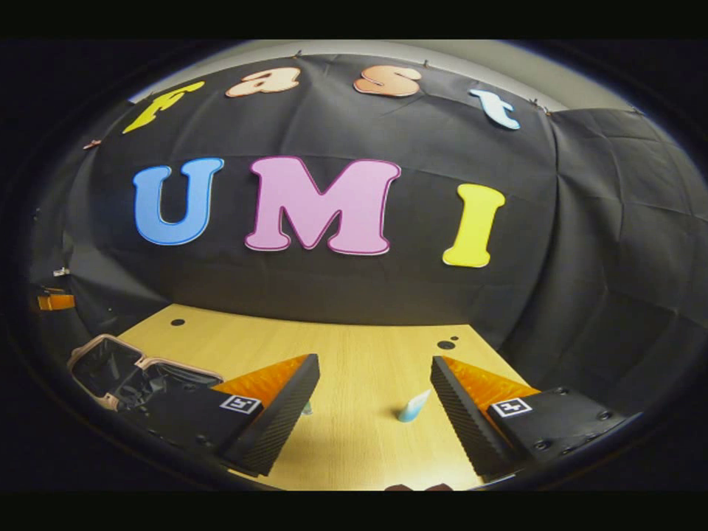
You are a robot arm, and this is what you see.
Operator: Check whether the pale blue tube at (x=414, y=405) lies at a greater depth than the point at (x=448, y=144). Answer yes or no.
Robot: no
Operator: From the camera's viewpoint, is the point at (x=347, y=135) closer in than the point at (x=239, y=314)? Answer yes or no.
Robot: yes
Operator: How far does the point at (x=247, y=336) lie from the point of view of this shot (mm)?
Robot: 595 millimetres
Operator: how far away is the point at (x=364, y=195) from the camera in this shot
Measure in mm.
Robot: 528 millimetres
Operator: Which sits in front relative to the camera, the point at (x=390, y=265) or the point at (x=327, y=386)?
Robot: the point at (x=327, y=386)
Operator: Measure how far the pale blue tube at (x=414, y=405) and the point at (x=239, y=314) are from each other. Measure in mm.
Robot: 666 millimetres
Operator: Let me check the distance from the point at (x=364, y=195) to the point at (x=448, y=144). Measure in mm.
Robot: 301 millimetres
